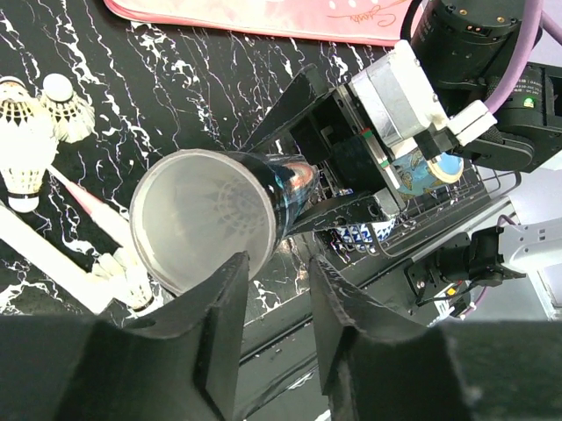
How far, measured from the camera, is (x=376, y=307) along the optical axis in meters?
0.086

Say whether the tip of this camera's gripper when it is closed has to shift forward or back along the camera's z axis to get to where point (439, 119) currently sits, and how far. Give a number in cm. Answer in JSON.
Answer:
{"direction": "forward", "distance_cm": 2.4}

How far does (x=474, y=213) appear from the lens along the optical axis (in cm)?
75.7

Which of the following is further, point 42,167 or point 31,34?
point 31,34

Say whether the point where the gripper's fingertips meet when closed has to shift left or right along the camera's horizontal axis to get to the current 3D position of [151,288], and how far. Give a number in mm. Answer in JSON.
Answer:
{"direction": "left", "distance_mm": 154}

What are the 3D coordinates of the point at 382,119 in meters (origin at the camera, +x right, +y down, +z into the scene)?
(0.052, -0.049, 0.179)

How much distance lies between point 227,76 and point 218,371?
0.538m

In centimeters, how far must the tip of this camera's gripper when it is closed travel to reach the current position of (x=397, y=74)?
10.6

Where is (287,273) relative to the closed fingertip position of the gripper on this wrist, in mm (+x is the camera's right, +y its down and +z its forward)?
(10, 69, 362)

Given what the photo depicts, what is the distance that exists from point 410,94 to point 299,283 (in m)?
0.387

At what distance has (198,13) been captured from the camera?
20.49 inches

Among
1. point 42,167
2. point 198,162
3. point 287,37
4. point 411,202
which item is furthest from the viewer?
point 411,202

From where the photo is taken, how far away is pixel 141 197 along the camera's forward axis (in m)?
0.164

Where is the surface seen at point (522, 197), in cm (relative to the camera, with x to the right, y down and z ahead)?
(56.5, -3.8, 79.8)

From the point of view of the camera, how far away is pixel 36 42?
42.6cm

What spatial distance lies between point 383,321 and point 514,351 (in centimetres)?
4.4

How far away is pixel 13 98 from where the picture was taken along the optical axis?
357 millimetres

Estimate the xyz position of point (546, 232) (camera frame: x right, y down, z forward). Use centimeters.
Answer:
(36.5, 2.7, 46.8)

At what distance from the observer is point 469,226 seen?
0.729 meters

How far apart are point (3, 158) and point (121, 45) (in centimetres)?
23.0

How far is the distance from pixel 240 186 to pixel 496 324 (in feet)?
0.461

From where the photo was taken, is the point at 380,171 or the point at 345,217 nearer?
the point at 380,171

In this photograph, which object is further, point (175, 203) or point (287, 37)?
point (287, 37)

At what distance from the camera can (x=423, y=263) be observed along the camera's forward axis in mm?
627

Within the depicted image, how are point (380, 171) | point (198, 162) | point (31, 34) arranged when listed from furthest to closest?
point (31, 34) → point (380, 171) → point (198, 162)

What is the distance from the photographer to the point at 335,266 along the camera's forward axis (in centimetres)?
55.2
